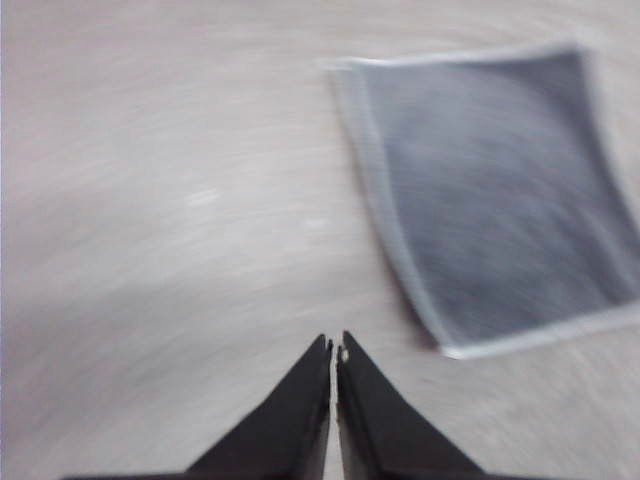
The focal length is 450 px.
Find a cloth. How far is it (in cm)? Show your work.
Position in the image: (499, 190)
Opposite edges: (454, 54), (540, 343)
Apparent size = sqrt((540 - 454)^2 + (343 - 54)^2) = 302 px
Real size: about 25.7 cm
Depth = focal length * real size / apparent size = 450 * 25.7 / 302 = 38.3 cm
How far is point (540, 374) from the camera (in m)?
0.313
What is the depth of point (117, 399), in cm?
24.3
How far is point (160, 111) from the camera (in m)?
0.314
